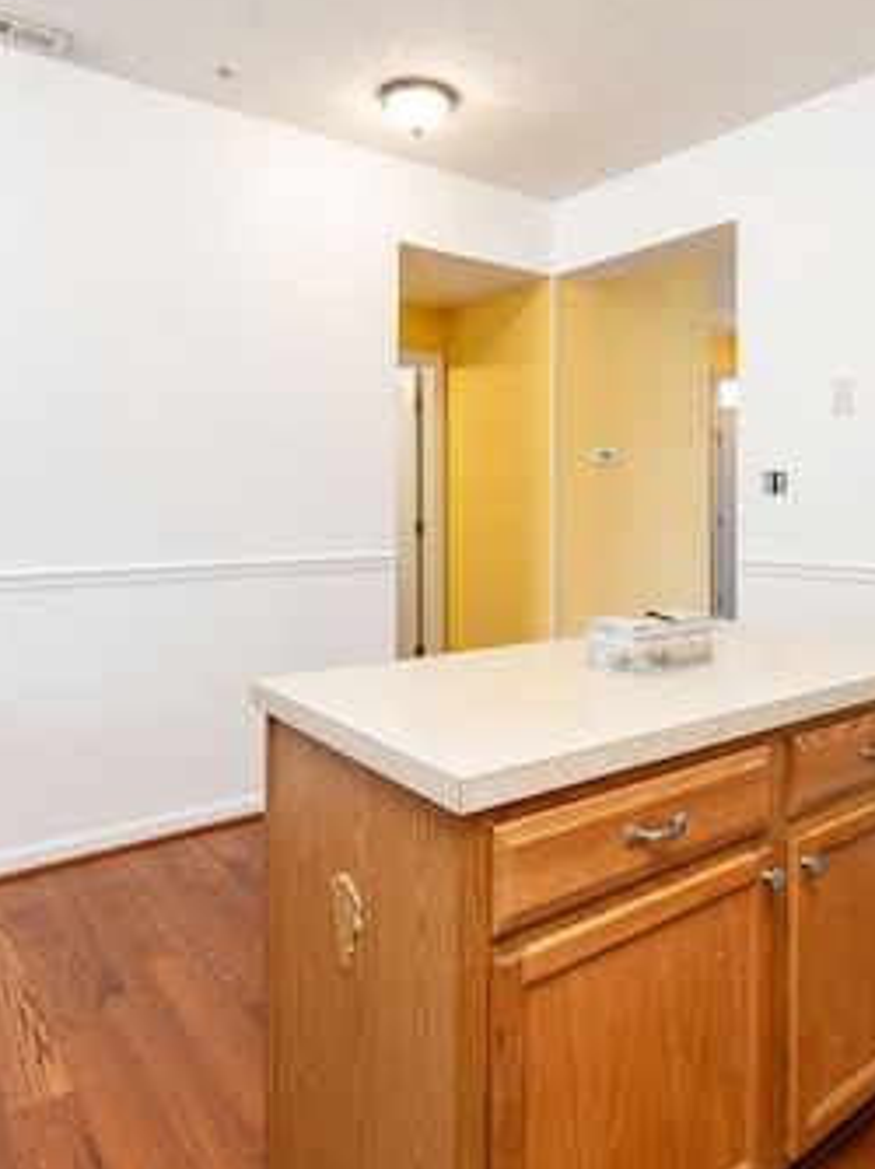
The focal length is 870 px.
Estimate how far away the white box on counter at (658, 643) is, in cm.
160.1
